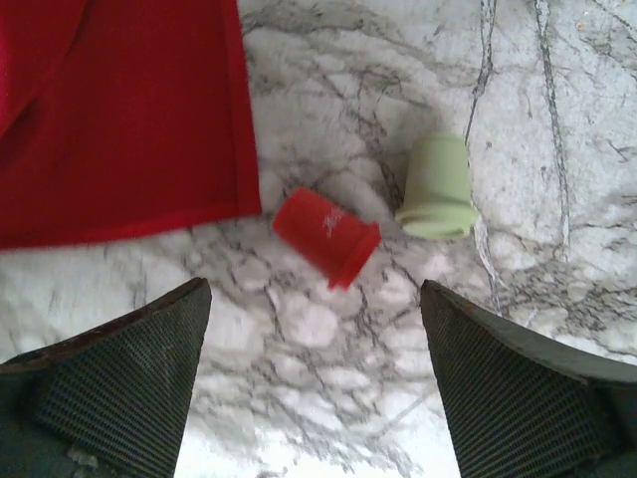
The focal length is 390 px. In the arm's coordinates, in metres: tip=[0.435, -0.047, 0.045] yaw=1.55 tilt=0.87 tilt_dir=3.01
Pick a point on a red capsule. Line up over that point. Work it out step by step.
Red capsule: pixel (326, 235)
Where the gripper would land: (294, 276)
Error right in the image ≈ 0.012 m
Error up in the image ≈ 0.019 m
Image right, in the arm's axes = (cos(yaw), sin(yaw)) = (cos(1.55), sin(1.55)) = (0.021, 1.000)
Image up, in the arm's axes = (-sin(yaw), cos(yaw)) = (-1.000, 0.021)
Move = error right * image right + error up * image up = 0.012 * (0.021, 1.000) + 0.019 * (-1.000, 0.021) = (-0.019, 0.012) m
Goal = tip + move = (0.435, -0.047) + (-0.019, 0.012) = (0.416, -0.035) m
Length of the move = sqrt((-0.019)^2 + 0.012^2) = 0.022 m
Lined up before the move (within 0.02 m)? 0.022 >= 0.02, so no
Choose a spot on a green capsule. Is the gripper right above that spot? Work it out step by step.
Green capsule: pixel (436, 187)
Where the gripper would land: (294, 276)
Error right in the image ≈ 0.059 m
Error up in the image ≈ 0.040 m
Image right, in the arm's axes = (cos(yaw), sin(yaw)) = (cos(1.55), sin(1.55)) = (0.021, 1.000)
Image up, in the arm's axes = (-sin(yaw), cos(yaw)) = (-1.000, 0.021)
Move = error right * image right + error up * image up = 0.059 * (0.021, 1.000) + 0.040 * (-1.000, 0.021) = (-0.039, 0.060) m
Goal = tip + move = (0.435, -0.047) + (-0.039, 0.060) = (0.396, 0.013) m
Length of the move = sqrt((-0.039)^2 + 0.060^2) = 0.072 m
Lined up (within 0.02 m)? 0.072 >= 0.02, so no
